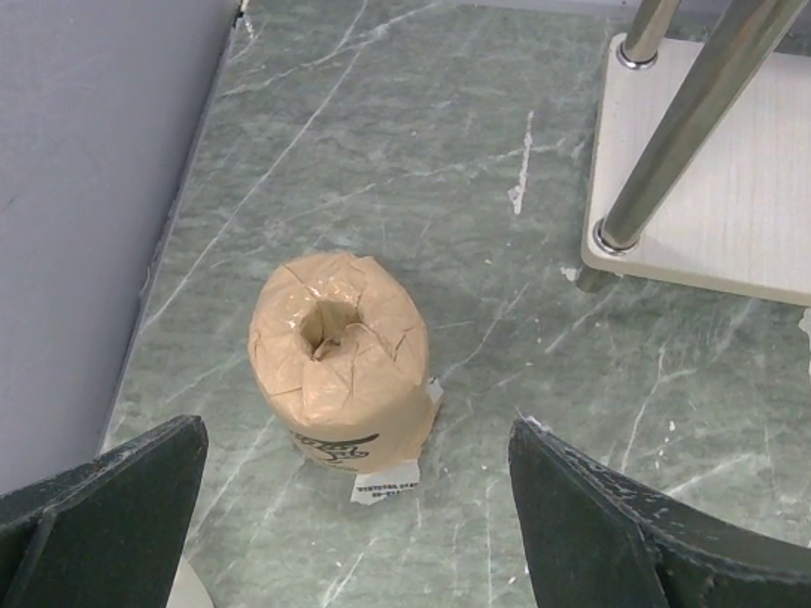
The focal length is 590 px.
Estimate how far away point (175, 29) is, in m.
0.48
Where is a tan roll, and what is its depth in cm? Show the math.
Position in the image: (339, 349)
Endpoints: (255, 376), (428, 351)
Size in pixels = √((428 - 255)² + (376 - 351)²) = 175 px
Physical size ≈ 9.6 cm
Depth = focal length × physical size / size in pixels = 590 × 9.6 / 175 = 32.4 cm
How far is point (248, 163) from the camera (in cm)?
49.8
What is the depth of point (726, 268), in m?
0.38
